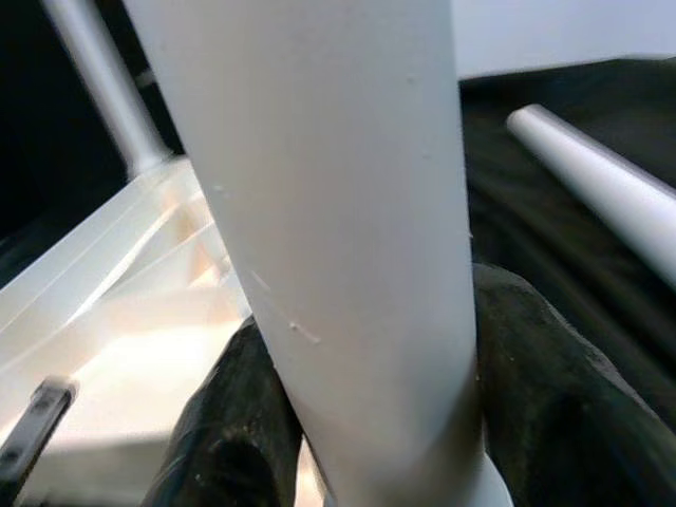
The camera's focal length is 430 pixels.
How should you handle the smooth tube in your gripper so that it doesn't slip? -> Grip it firmly and move slowly.
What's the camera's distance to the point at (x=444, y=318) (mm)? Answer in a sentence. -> The point at (x=444, y=318) is at a depth of 59 mm.
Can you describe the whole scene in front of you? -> A white tube is held between two dark gripper fingers, filling the middle of the view. On the left is a pale plastic piece with a white pole rising from its corner, and on the right another white tube lies near dark fabric.
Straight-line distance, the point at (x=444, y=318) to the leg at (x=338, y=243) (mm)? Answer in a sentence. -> The actual distance between the point at (x=444, y=318) and the leg at (x=338, y=243) is close to 19 mm.
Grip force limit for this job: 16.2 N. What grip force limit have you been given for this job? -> The grip force limit is 16.2 N.
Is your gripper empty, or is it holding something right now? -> Holding something.
